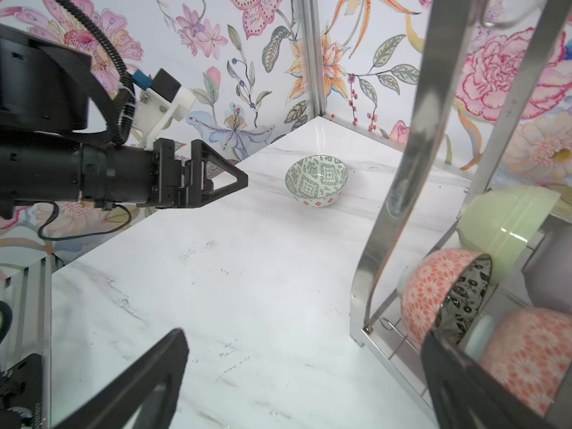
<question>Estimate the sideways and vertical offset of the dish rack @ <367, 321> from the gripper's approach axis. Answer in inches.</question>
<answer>2.8 right, 5.2 down</answer>
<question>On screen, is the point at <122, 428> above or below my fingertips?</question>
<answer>Below</answer>
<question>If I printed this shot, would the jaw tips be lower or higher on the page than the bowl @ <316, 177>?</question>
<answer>Lower</answer>
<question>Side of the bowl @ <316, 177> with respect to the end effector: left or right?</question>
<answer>right</answer>
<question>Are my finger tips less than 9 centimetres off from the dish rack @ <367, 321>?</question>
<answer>No</answer>
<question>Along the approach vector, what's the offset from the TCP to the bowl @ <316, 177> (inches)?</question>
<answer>16.3</answer>
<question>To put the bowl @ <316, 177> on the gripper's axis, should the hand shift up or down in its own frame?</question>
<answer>down</answer>
